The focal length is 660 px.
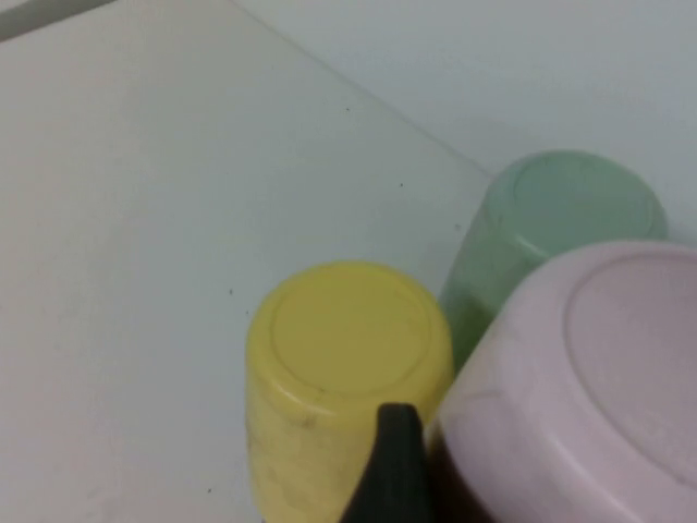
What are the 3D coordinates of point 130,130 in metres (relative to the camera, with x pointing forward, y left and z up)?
(0.442, 0.140, 0.093)

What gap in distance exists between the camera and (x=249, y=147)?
43.1cm

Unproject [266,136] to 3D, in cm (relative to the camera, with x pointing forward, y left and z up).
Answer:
(43.8, 4.9, 8.8)

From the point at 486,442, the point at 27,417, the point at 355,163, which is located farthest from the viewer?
the point at 355,163

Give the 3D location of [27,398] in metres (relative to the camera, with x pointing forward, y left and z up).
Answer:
(0.314, 0.148, -0.061)

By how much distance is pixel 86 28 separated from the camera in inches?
20.55

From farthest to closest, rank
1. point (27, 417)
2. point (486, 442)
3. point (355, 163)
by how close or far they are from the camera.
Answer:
point (355, 163)
point (27, 417)
point (486, 442)

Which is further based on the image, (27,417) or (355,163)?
(355,163)

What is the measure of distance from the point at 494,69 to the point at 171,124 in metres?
0.216

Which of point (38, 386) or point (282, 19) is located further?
point (282, 19)

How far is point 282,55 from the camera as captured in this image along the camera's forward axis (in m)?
0.497

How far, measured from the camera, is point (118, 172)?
1.360ft

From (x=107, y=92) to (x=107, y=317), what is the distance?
20.1 centimetres

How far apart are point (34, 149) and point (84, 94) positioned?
0.205 feet

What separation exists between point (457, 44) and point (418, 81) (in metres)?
0.039

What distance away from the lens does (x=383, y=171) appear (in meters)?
0.422

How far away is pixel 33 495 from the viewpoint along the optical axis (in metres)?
0.285

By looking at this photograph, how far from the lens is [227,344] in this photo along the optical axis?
332mm

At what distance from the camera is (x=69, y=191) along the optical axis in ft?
1.327

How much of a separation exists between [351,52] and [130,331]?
27.3 cm

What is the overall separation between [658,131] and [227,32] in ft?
1.056

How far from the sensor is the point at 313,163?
0.423 metres

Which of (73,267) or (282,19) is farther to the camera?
(282,19)
